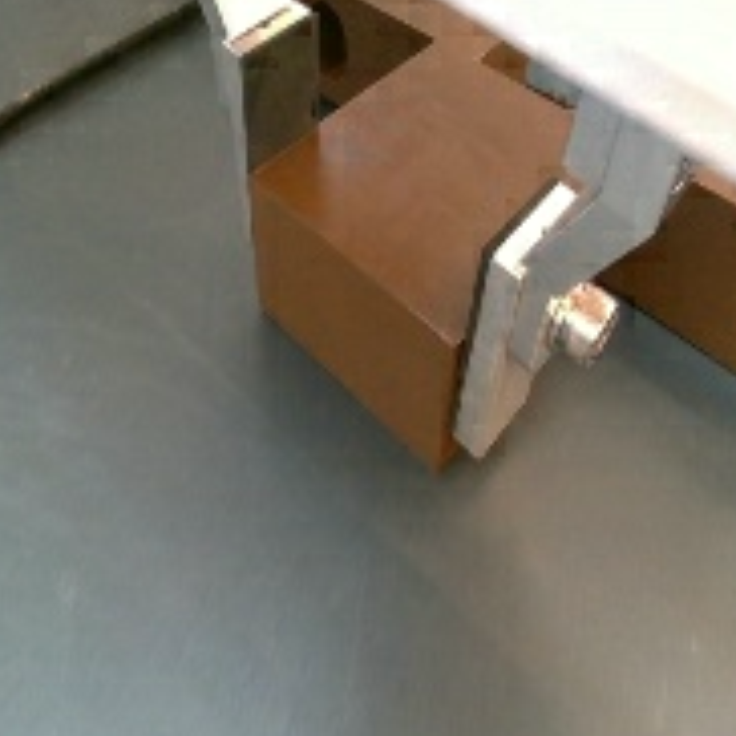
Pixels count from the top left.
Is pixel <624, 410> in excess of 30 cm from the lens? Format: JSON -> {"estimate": false}
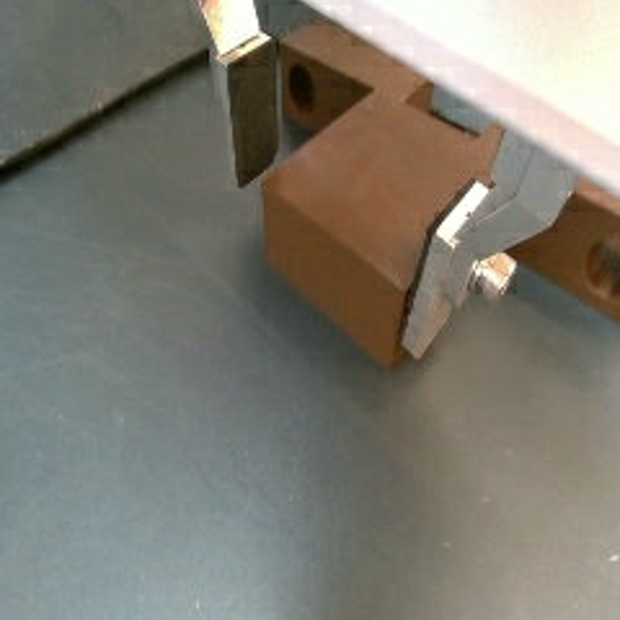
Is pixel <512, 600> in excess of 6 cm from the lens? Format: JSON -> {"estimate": true}
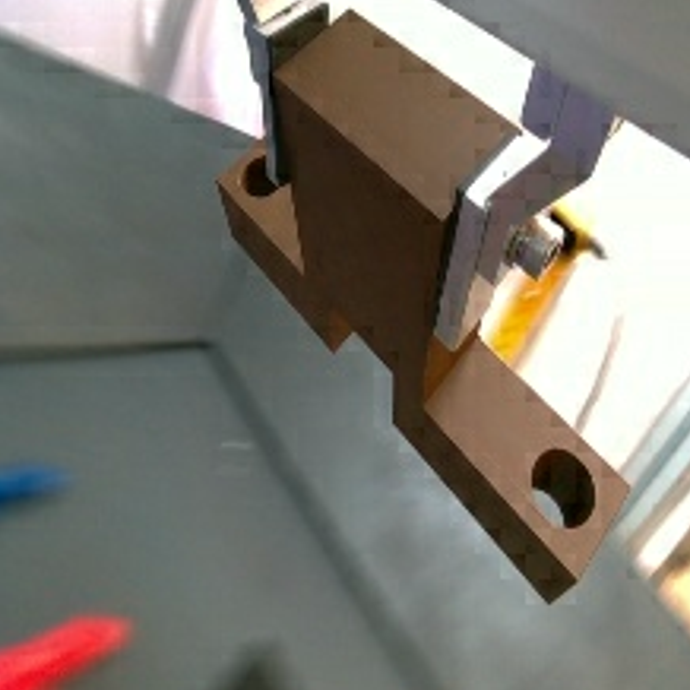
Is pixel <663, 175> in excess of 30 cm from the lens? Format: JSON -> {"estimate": true}
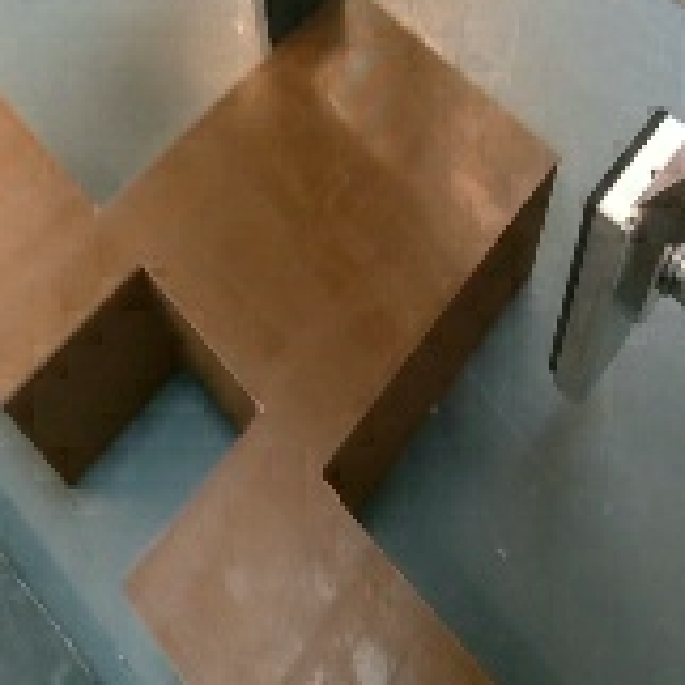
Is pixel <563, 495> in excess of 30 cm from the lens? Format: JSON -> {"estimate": false}
